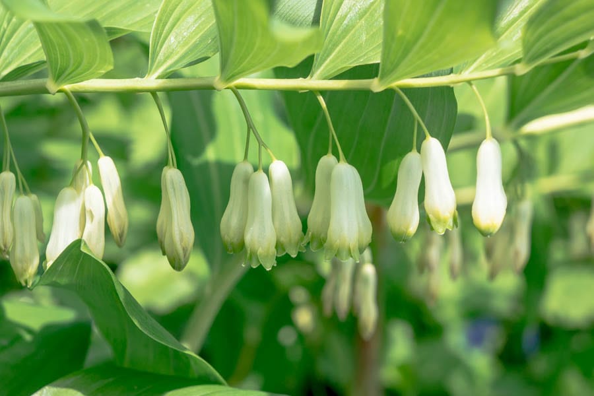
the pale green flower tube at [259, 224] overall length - 1.8 cm.
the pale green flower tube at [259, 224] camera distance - 18.8 cm.
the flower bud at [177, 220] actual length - 1.9 cm.
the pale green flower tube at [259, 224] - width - 0.5 cm.
